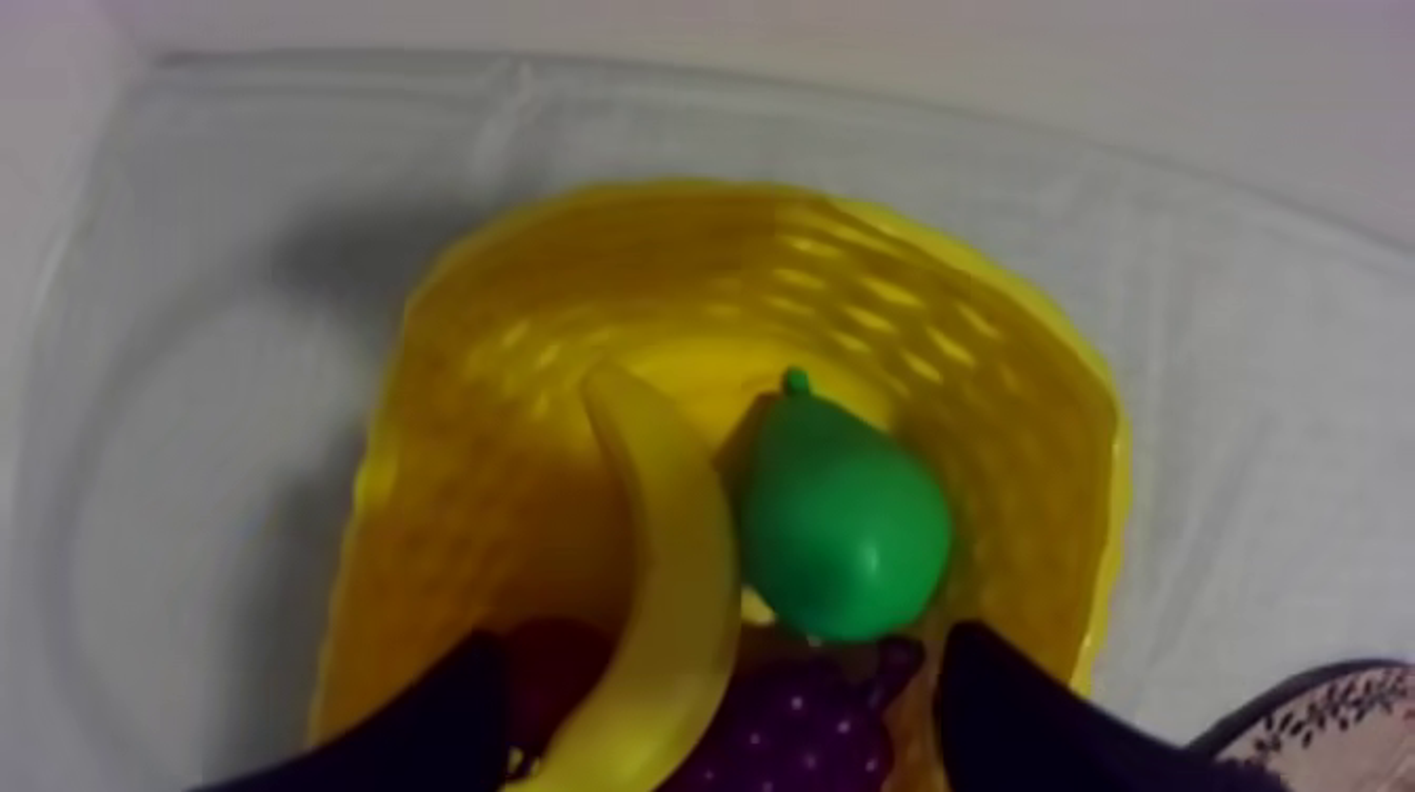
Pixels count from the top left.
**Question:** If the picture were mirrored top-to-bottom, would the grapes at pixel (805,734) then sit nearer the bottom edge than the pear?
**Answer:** No

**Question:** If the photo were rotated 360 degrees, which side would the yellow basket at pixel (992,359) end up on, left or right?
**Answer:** Right

